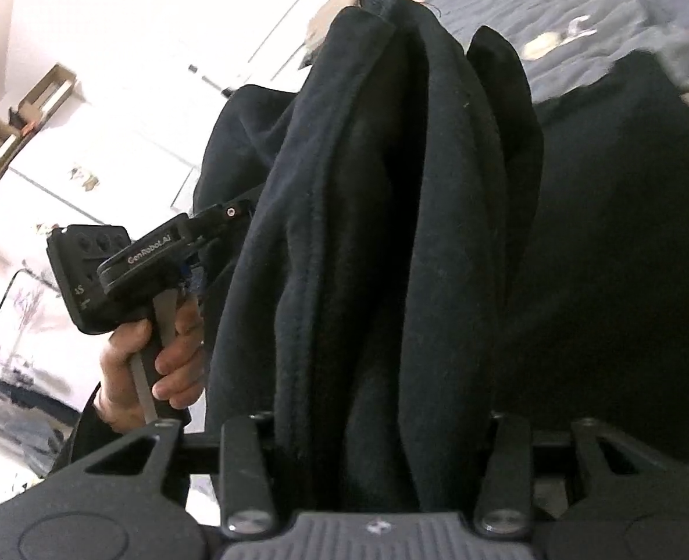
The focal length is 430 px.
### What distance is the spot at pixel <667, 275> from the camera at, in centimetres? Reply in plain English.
The z-distance from the camera to the spot at pixel <667, 275> is 19.3cm.

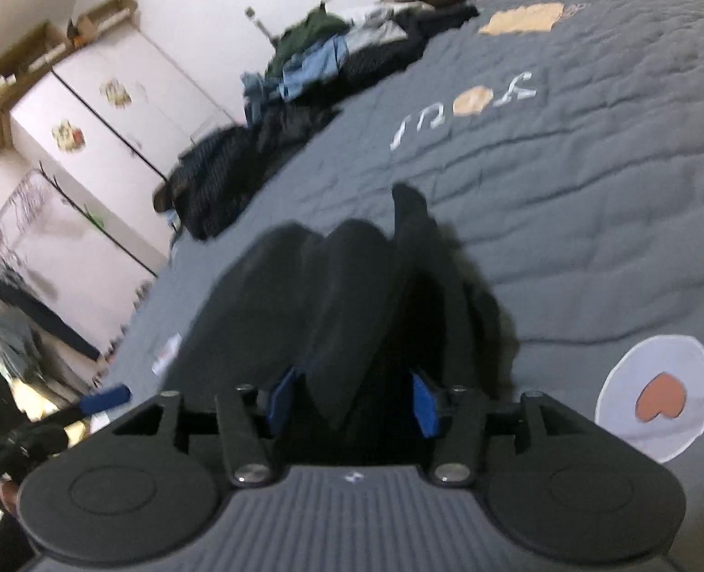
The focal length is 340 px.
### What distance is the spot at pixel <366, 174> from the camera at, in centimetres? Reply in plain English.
The z-distance from the camera to the spot at pixel <366, 174> is 41.2cm.

